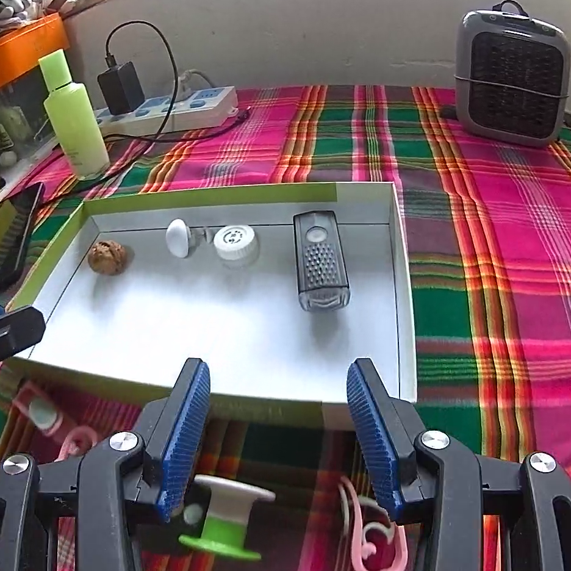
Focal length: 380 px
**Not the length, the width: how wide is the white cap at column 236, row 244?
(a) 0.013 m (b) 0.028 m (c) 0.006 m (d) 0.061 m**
(b)

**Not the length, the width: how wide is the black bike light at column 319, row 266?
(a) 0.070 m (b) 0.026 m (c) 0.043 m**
(b)

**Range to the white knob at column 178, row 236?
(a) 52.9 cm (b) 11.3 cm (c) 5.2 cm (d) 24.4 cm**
(d)

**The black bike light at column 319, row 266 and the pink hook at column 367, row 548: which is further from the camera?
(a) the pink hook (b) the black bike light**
(b)

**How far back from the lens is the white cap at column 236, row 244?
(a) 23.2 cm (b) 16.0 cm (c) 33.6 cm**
(a)

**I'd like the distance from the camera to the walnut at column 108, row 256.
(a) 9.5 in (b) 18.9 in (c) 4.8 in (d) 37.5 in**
(a)

